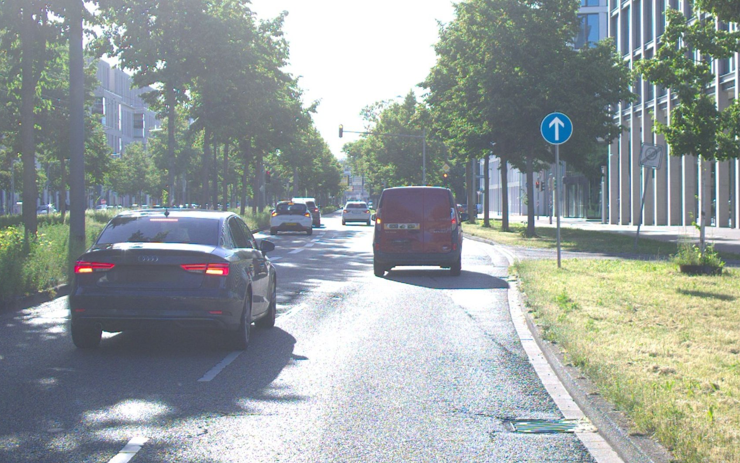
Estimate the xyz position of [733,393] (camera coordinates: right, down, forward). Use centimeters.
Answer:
(247, 109, 1015)

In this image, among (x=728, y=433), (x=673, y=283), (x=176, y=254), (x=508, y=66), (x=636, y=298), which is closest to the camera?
(x=728, y=433)

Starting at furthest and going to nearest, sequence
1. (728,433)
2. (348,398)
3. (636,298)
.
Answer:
(636,298) → (348,398) → (728,433)

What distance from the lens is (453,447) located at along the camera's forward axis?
9.47 meters

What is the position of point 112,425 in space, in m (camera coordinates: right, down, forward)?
(-1.73, 1.29, 10.04)

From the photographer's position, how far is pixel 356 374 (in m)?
13.1

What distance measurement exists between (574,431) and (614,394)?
2.25 ft

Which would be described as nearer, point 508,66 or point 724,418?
point 724,418

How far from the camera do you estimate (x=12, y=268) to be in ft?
63.9

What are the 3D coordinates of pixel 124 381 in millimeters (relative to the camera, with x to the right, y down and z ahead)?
(-2023, 1223, 12346)

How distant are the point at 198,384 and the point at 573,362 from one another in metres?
3.34

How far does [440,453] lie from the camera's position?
9179 mm

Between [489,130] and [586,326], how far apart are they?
52368 millimetres

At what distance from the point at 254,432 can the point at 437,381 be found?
3028 mm

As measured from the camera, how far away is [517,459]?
907cm

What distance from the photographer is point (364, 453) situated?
29.7 ft

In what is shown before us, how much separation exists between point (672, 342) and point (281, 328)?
4698 millimetres

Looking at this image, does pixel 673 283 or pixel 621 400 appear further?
pixel 673 283

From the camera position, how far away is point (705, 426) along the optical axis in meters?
9.02

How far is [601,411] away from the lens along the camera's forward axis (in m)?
10.7

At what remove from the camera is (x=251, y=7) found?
46.8 m

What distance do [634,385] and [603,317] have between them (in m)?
6.41
